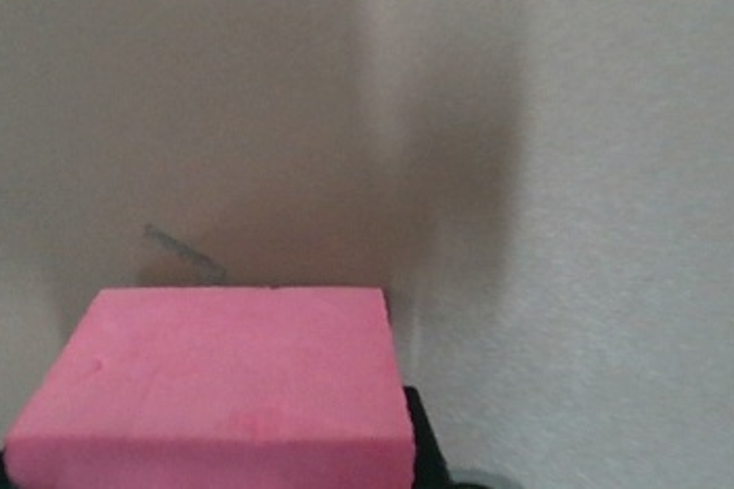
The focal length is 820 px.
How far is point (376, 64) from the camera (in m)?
0.16
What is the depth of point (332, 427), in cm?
11.7
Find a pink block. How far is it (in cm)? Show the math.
Position in the image: (208, 452)
Endpoints: (7, 464), (412, 464)
Span in the image = 412 - 7 = 405 px
Real span ≈ 5.9 cm
Depth = focal length × real span / span in the image = 820 × 5.9 / 405 = 11.9 cm
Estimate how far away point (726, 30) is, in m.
0.15
